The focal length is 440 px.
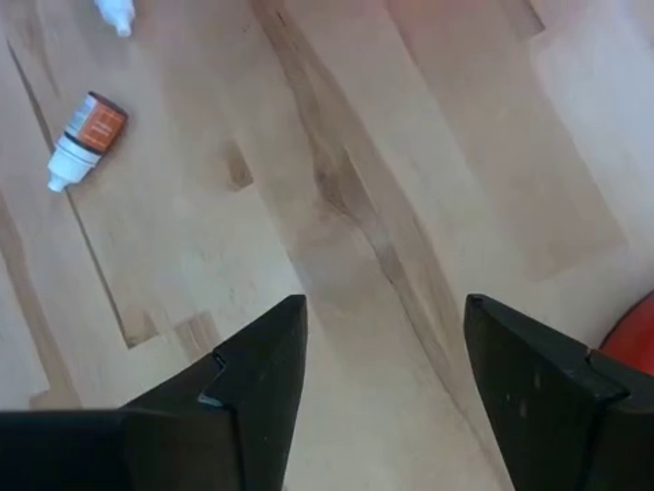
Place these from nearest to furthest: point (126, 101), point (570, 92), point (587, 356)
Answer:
1. point (587, 356)
2. point (570, 92)
3. point (126, 101)

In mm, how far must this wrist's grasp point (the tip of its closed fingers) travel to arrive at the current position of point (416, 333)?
87

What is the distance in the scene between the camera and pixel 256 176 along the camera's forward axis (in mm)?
208

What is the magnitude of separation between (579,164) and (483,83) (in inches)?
2.14

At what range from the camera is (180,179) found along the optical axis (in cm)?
21.5

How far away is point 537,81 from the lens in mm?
188

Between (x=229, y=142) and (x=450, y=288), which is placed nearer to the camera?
(x=450, y=288)

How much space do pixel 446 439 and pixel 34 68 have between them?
269 millimetres

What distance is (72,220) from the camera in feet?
0.735

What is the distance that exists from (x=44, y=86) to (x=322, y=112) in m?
0.145

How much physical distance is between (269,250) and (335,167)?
0.049 m

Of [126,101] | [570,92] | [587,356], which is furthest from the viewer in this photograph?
[126,101]

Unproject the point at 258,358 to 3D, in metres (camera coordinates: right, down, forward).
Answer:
(-0.011, 0.018, 0.073)

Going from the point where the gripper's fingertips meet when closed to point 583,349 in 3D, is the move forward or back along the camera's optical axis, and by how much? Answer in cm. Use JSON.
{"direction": "back", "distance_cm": 3.4}

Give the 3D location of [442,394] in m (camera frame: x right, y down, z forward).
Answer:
(0.050, 0.064, 0.187)

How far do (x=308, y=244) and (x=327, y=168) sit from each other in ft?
0.117

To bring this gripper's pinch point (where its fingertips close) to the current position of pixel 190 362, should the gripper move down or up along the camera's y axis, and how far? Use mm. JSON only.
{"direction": "down", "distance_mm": 35}

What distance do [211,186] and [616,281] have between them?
183mm

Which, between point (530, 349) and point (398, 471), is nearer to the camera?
point (530, 349)

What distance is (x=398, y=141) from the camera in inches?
7.77

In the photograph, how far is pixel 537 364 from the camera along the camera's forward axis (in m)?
0.074

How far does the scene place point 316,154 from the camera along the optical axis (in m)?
0.204

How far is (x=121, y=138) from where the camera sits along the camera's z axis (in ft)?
0.730

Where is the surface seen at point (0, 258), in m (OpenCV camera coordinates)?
(-0.163, 0.006, 0.230)

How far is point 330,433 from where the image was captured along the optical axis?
0.194 meters

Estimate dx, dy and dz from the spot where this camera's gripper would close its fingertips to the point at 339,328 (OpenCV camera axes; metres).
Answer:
(-0.011, 0.018, 0.088)

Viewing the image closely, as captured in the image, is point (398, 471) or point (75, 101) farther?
point (75, 101)
